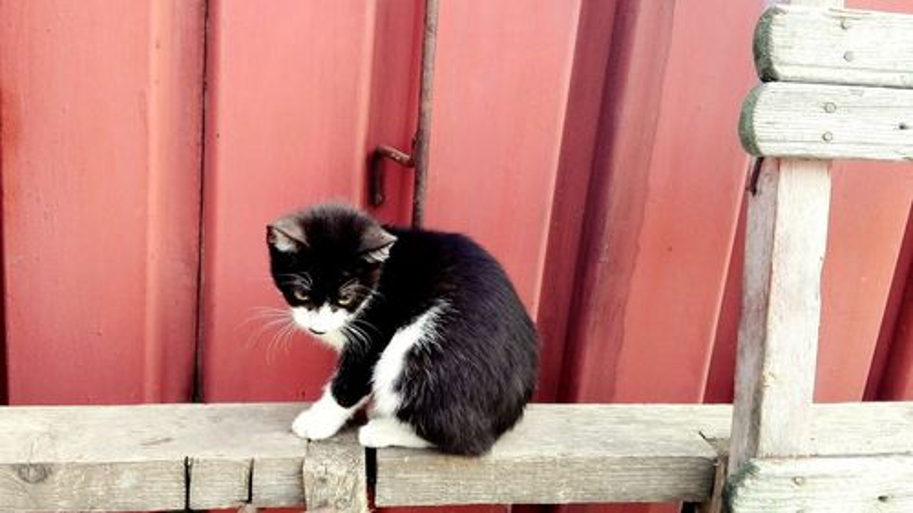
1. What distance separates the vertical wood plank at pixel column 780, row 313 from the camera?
37.3 inches
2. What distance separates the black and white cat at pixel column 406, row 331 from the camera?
41.6 inches
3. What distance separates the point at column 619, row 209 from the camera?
45.4 inches
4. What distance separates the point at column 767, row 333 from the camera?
37.4 inches
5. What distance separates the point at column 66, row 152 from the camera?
41.4 inches
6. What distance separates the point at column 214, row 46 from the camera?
41.5 inches
